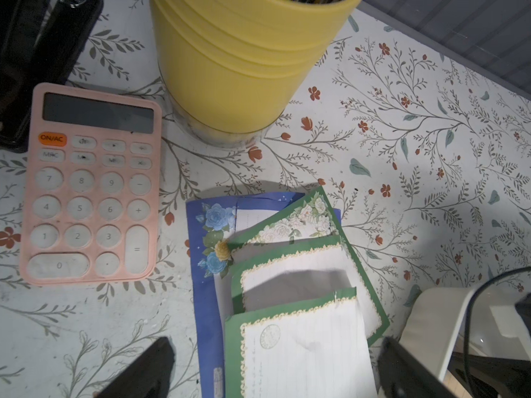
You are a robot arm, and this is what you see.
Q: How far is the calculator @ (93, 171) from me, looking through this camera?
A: 7.2 inches.
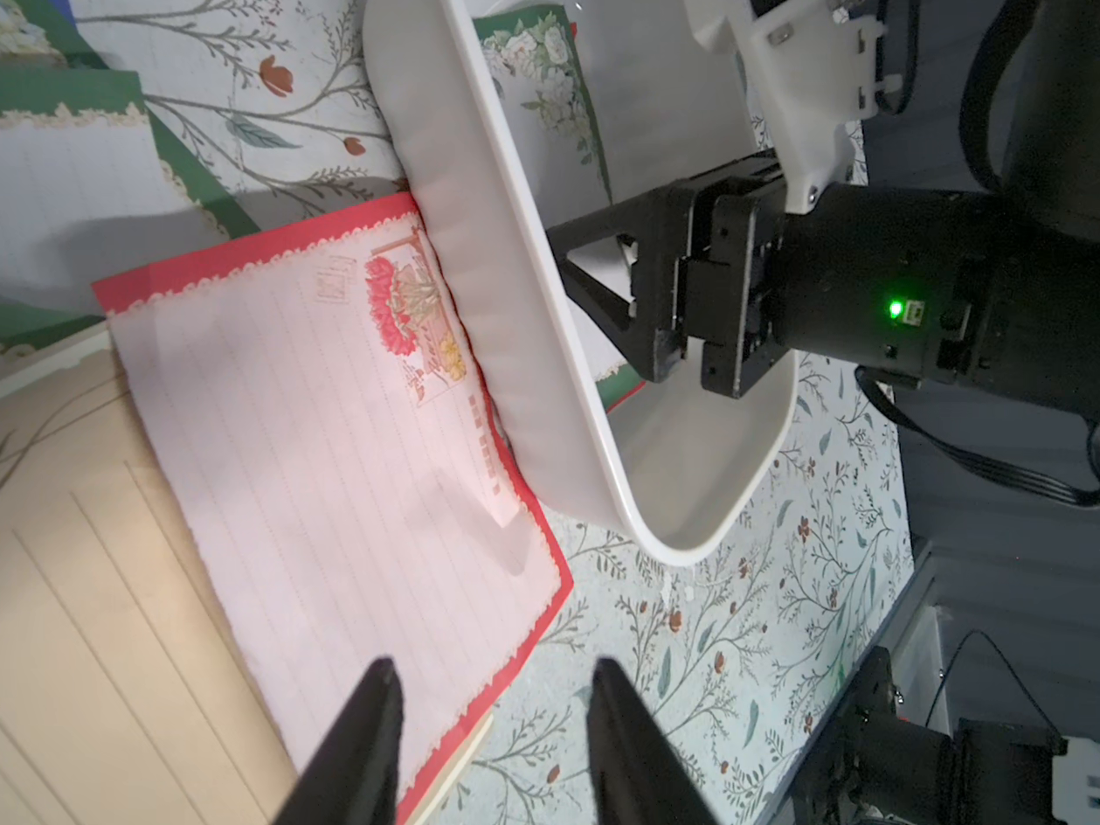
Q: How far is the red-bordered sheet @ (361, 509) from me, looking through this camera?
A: 7.3 inches.
